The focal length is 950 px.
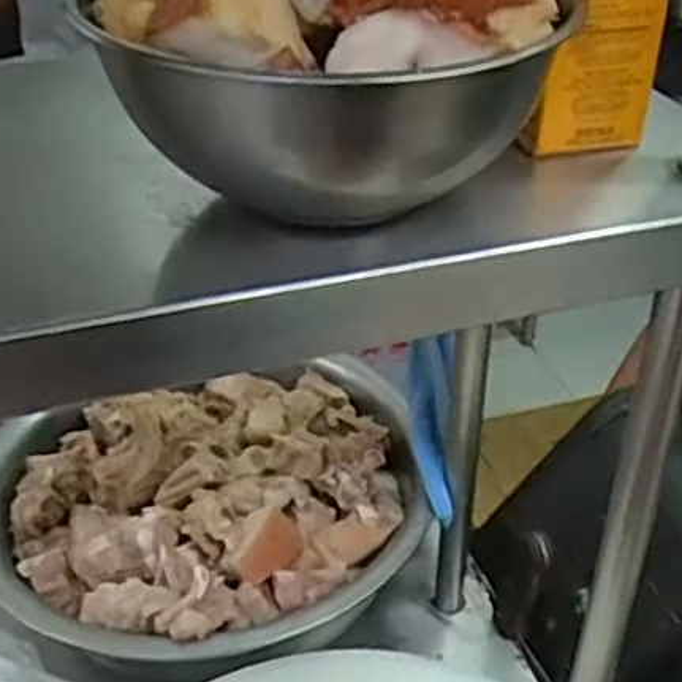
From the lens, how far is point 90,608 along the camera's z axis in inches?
26.37

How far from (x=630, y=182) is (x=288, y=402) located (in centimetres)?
47.6

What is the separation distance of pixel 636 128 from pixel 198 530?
0.446 metres

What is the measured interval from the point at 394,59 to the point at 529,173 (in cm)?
13.4

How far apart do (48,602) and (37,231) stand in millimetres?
302

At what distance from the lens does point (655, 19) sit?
14.73 inches

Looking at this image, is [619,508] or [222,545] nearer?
[619,508]

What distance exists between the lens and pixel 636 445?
0.468 m

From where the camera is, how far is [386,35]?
28.9 cm

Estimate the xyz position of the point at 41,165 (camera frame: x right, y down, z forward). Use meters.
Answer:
(-0.152, -0.089, 0.505)

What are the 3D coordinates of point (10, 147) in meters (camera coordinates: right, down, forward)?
(-0.165, -0.096, 0.497)

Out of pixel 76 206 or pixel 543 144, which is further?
pixel 76 206

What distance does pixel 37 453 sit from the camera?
80.7 centimetres

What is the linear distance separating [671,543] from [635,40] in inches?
22.91

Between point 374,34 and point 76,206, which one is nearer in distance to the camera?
point 374,34

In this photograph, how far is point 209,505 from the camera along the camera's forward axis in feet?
2.334

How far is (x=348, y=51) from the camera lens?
29.2cm

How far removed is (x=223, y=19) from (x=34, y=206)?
0.858 ft

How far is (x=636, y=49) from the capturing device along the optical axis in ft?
1.245

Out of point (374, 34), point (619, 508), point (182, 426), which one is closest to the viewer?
point (374, 34)

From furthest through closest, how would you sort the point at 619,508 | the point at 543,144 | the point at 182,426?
the point at 182,426
the point at 619,508
the point at 543,144

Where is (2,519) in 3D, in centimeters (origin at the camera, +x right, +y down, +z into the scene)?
(-26.0, 13.9, 74.6)

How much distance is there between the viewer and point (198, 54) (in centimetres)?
28.6
